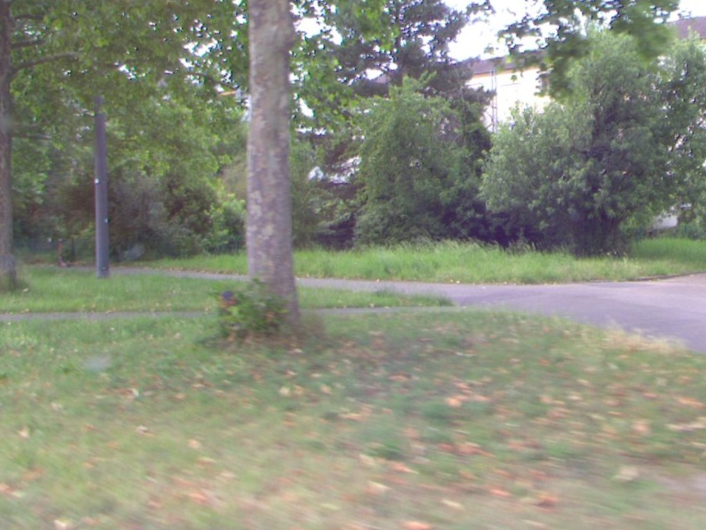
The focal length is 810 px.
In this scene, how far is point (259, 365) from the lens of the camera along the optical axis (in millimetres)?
8466

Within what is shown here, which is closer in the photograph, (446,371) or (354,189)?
(446,371)

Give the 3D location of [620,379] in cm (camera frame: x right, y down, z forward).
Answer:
(263, 109, 769)

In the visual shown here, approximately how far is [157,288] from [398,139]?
14.4m

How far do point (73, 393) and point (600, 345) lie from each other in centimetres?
597

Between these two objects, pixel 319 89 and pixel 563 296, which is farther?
pixel 319 89

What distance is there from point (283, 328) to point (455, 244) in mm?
17365

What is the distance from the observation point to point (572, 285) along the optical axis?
20.0m

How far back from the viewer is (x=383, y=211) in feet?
105

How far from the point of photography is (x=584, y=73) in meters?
24.2

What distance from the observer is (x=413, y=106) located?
33514 mm

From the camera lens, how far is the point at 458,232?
1258 inches

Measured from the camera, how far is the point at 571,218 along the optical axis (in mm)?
27471

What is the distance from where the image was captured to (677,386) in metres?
7.37

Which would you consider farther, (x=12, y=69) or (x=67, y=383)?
(x=12, y=69)

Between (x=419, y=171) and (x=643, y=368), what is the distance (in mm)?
26907

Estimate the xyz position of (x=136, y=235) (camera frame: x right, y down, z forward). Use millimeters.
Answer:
(-9046, -1238, 37032)

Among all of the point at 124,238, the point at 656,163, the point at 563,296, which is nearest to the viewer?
the point at 563,296

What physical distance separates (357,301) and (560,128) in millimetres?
13336

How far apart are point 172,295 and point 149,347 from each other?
8.71m

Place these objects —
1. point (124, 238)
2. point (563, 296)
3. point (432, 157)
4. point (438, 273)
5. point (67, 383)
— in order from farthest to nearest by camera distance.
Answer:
point (124, 238)
point (432, 157)
point (438, 273)
point (563, 296)
point (67, 383)

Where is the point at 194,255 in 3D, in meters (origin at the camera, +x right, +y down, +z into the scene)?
(-6.45, -0.43, 35.64)

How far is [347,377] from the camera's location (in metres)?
7.50
